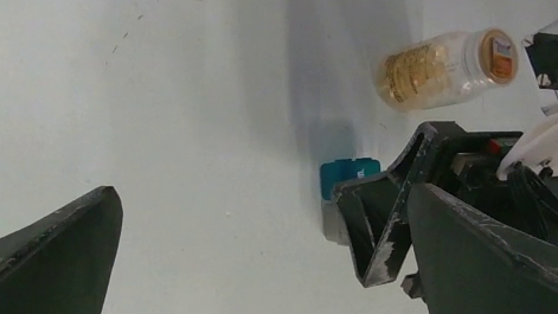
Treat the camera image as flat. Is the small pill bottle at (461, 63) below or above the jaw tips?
Above.
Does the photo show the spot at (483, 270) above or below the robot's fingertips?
Below.
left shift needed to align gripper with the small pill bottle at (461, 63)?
No.
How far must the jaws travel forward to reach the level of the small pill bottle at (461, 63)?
16.8 centimeters.
